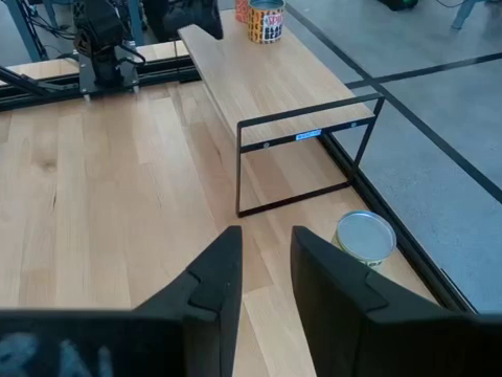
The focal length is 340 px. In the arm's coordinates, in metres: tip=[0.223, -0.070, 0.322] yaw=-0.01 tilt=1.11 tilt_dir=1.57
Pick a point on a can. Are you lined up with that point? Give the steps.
Can: at (364, 237)
Where the gripper would land if lowered vertically: below the image
Gap right in the image ≈ 0.144 m
Gap up in the image ≈ 0.166 m
Image right, in the arm's axes = (cos(yaw), sin(yaw)) = (cos(-0.01), sin(-0.01)) = (1.000, -0.010)
Image up, in the arm's axes = (-sin(yaw), cos(yaw)) = (0.010, 1.000)
Move = gap right × image right + gap up × image up = 0.144 × (1.000, -0.010) + 0.166 × (0.010, 1.000) = (0.146, 0.165) m
Target = tip + move = (0.223, -0.070) + (0.146, 0.165) = (0.369, 0.095) m
Length of the move = √(0.146² + 0.165²) = 0.220 m
Lined up (within 0.02 m)? 0.220 ≥ 0.02, so no
